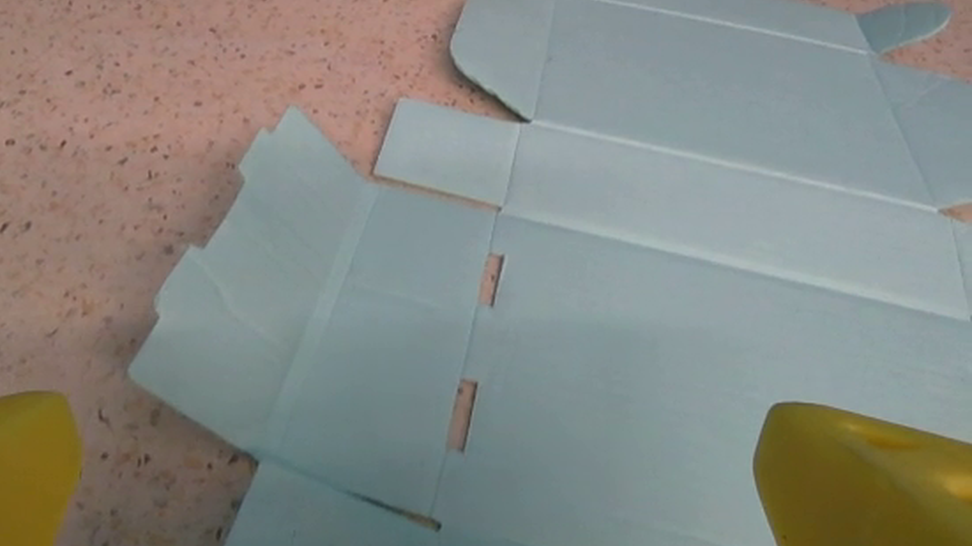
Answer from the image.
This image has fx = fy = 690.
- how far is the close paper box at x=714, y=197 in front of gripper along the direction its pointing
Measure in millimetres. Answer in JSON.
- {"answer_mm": 146}
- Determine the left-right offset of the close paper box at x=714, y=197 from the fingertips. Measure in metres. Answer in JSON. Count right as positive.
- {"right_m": 0.104}
